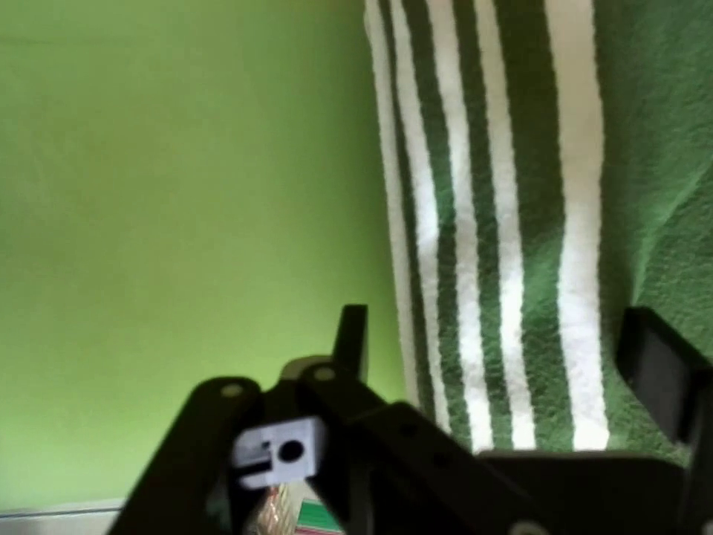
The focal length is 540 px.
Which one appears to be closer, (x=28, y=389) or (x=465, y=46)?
(x=465, y=46)

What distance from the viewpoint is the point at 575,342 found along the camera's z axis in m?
0.145

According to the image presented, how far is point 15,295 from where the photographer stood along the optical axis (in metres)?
0.262

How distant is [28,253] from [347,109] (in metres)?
0.161

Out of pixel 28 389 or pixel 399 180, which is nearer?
pixel 399 180

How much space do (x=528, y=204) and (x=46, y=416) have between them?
0.246 meters

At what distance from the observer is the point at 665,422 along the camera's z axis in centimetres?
13.1

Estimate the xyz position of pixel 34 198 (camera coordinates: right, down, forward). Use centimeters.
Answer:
(-14.3, -3.1, 25.3)

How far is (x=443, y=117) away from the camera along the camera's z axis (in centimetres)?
14.1

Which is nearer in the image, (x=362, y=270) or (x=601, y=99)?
(x=601, y=99)

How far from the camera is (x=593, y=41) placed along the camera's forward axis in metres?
0.133

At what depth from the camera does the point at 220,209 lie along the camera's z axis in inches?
9.29

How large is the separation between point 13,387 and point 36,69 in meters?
0.147

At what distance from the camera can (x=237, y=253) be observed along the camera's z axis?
0.778 feet

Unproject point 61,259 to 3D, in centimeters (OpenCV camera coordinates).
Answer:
(-13.3, -0.3, 25.5)

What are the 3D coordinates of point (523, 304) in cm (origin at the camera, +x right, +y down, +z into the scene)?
(4.5, 1.0, 14.3)

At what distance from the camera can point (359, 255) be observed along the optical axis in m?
0.227

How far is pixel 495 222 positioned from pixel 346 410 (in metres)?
0.066

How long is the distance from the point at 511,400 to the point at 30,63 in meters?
0.241

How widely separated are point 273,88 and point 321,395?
0.499 feet

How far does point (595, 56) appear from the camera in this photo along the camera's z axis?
0.134m
